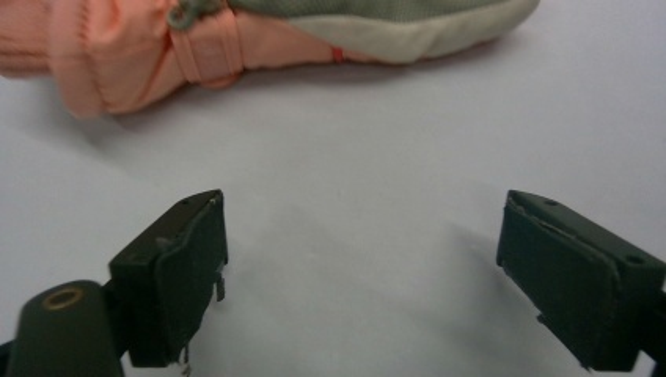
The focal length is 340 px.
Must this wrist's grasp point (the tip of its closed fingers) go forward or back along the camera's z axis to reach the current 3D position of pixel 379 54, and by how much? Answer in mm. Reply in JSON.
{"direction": "forward", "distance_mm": 27}

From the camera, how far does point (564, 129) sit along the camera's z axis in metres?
0.14

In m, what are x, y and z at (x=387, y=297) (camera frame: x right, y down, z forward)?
(0.018, 0.035, 0.110)

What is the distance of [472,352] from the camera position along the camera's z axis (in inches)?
4.06

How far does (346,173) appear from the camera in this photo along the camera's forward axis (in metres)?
0.13

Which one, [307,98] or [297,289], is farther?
[307,98]

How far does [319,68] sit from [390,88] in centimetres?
3.3

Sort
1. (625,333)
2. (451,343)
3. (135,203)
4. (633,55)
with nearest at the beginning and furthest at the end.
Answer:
1. (625,333)
2. (451,343)
3. (135,203)
4. (633,55)

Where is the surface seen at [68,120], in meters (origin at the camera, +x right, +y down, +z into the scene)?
(-0.111, -0.028, 0.142)

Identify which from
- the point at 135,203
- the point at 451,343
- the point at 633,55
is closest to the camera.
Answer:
the point at 451,343

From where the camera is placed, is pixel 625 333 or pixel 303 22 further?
pixel 303 22

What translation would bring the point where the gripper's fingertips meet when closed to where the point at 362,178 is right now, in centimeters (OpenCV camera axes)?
(0.2, -1.0, 1.6)

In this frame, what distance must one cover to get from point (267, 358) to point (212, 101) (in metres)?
0.10

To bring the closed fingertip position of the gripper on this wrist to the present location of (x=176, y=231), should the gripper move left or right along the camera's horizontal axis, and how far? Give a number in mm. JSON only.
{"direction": "left", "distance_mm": 42}

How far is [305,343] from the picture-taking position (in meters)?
0.10

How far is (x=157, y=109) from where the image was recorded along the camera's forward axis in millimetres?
144

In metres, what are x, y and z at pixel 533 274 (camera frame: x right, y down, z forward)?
(0.047, 0.020, 0.079)

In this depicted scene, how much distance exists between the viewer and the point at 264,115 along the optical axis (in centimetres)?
14.2

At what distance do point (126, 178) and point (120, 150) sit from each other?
0.56 inches

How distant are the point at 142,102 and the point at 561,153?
16.7cm

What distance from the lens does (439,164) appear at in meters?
0.13

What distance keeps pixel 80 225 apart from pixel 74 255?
0.01 metres

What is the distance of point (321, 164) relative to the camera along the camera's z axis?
0.13m

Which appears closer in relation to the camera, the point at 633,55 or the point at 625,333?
the point at 625,333

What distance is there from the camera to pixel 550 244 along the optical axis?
2.90 inches

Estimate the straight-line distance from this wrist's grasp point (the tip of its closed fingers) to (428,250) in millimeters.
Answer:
28

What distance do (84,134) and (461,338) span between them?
16.1 cm
